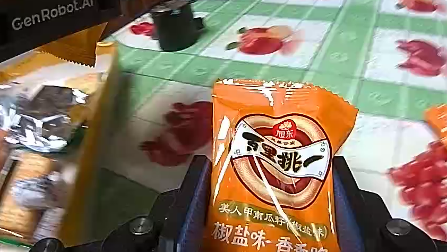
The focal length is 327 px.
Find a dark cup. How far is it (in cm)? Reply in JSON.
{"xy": [175, 25], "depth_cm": 40.9}
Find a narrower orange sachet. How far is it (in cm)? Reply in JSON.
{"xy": [276, 201], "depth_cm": 9.9}
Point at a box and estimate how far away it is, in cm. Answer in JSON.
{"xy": [96, 137], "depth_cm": 23.3}
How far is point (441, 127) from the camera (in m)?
0.243
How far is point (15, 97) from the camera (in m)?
0.274
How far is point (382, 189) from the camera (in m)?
0.216
